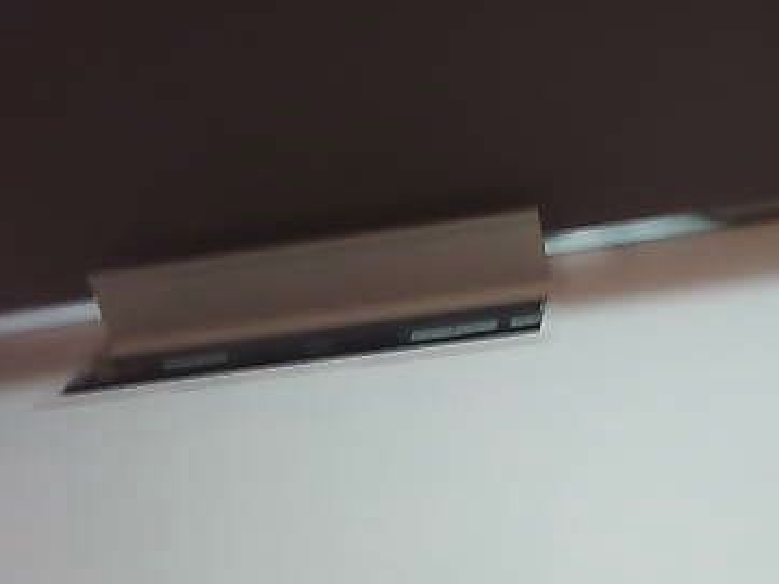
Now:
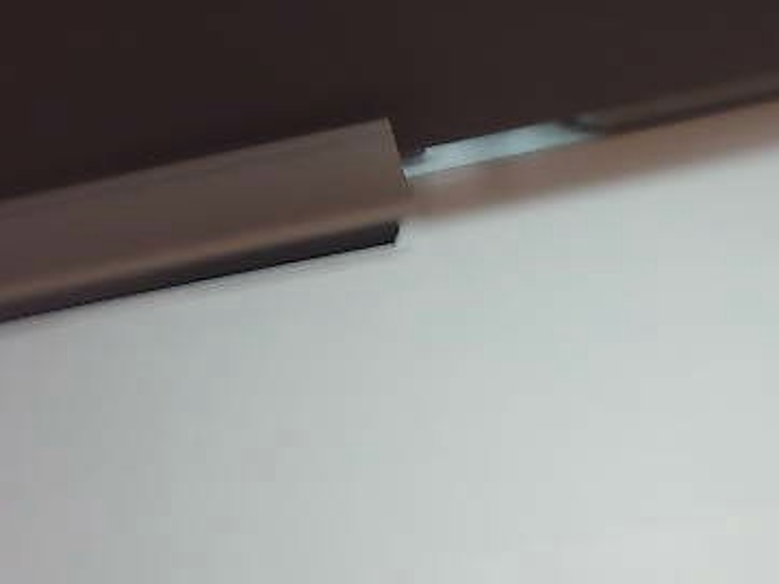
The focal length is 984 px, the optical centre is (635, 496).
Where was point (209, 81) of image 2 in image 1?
[378, 164]
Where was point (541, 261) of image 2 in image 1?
[674, 363]
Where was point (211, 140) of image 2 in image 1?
[374, 213]
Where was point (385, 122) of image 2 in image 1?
[535, 211]
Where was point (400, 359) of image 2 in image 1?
[552, 456]
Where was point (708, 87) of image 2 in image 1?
out of view
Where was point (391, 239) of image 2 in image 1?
[532, 326]
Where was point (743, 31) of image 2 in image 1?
out of view
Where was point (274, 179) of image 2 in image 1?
[429, 254]
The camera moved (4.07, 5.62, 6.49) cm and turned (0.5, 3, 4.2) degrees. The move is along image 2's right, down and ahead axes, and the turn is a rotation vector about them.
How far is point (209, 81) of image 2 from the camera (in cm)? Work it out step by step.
In image 1: (378, 164)
Lens distortion: small
Without the rotation = (378, 164) rotated by (-0.5, -3, -4.2) degrees = (299, 190)
Disparity in y = 190 − 81 = 109 px
Pixels from centre = 190 − 496 = -306 px
Depth = (focal length × move down − pixels from centre × move ahead) ÷ disparity = (984 × 5.62 − (-306) × 6.49) ÷ 109 = (5530.08 − (-1985.94)) ÷ 109 = 7516.02 ÷ 109 = 69.0 cm
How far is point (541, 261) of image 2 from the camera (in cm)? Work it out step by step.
In image 1: (674, 363)
Lens distortion: small
Without the rotation = (674, 363) rotated by (-0.5, -3, -4.2) degrees = (613, 371)
Disparity in y = 371 − 261 = 110 px
Pixels from centre = 371 − 496 = -125 px
Depth = (focal length × move down − pixels from centre × move ahead) ÷ disparity = (984 × 5.62 − (-125) × 6.49) ÷ 110 = (5530.08 − (-811.25)) ÷ 110 = 6341.33 ÷ 110 = 57.6 cm
